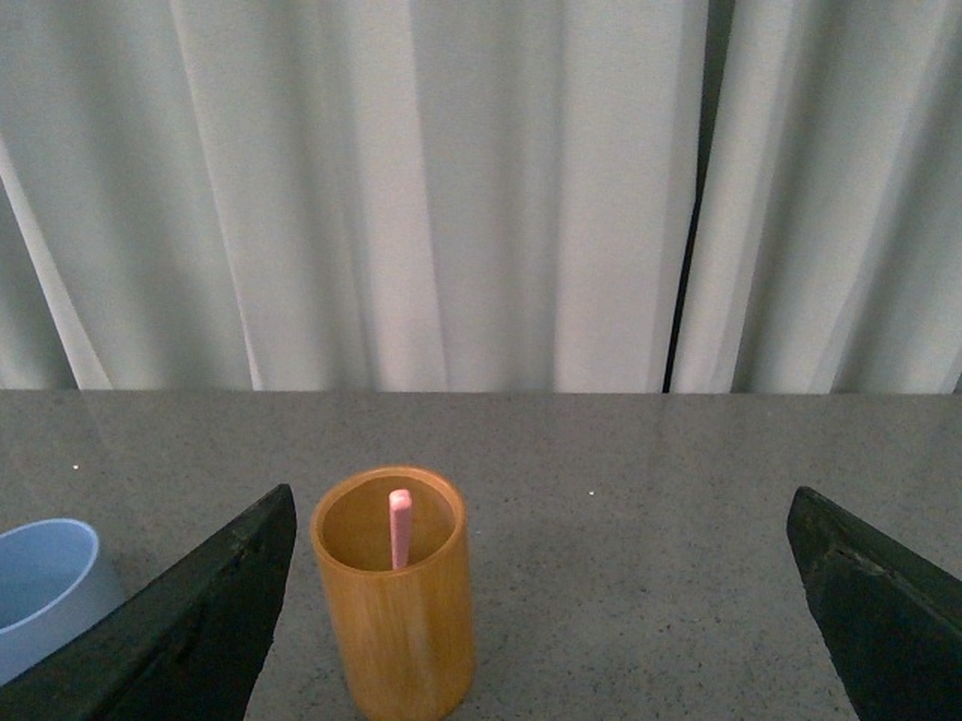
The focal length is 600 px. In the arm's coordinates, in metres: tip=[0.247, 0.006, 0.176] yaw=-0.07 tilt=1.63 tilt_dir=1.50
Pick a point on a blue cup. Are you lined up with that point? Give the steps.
Blue cup: pixel (71, 597)
Going straight down, the gripper lands: below the picture
Offset right in the picture ≈ -0.221 m
Offset up in the picture ≈ 0.137 m
Picture right, in the arm's axes = (cos(yaw), sin(yaw)) = (cos(-0.07), sin(-0.07)) = (0.998, -0.070)
Picture up, in the arm's axes = (-sin(yaw), cos(yaw)) = (0.070, 0.998)
Move = offset right · picture right + offset up · picture up = -0.221 · (0.998, -0.070) + 0.137 · (0.070, 0.998) = (-0.211, 0.152) m
Target = tip + move = (0.247, 0.006) + (-0.211, 0.152) = (0.036, 0.158) m
Distance to move = √((-0.211)² + 0.152²) = 0.260 m
Lined up (within 0.02 m)? 0.260 ≥ 0.02, so no
